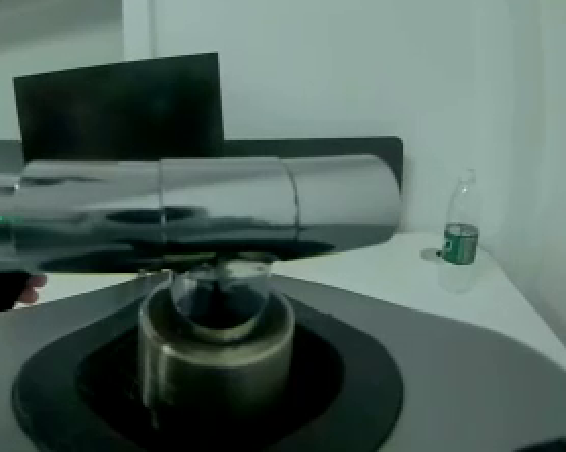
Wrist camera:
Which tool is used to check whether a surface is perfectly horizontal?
A spirit level

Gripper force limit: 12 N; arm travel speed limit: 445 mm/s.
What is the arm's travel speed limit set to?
445 mm/s

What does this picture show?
A shiny metal cylinder lies across the view above a short round metal piece, with a white table and a plastic bottle behind.

Give the depth of the point located at x=212, y=345 relative to the camera. Answer in cm. No need to be exact. Don't use digits.
eight centimetres

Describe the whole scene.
A shiny silver cylinder stretches across the view from the left, just above a short round metal piece on a dark base. Behind it are dark panels, a white tabletop and a pale wall. A clear bottle with a green label stands on the table at the right, and a bit of a person's fingers shows at the left edge.

